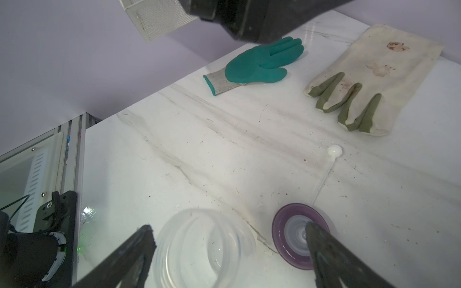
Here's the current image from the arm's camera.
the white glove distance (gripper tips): 0.382 metres
